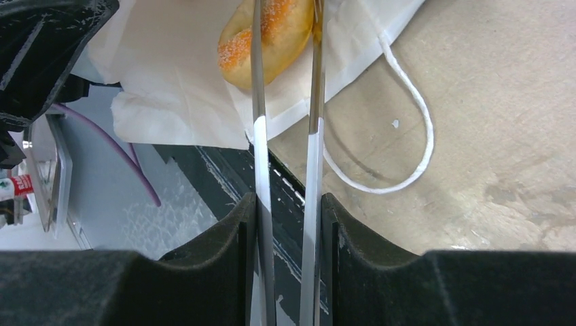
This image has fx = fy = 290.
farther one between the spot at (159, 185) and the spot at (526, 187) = the spot at (159, 185)
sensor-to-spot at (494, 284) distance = 1.3 inches
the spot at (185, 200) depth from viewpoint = 15.3 inches
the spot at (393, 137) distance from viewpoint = 8.6 inches
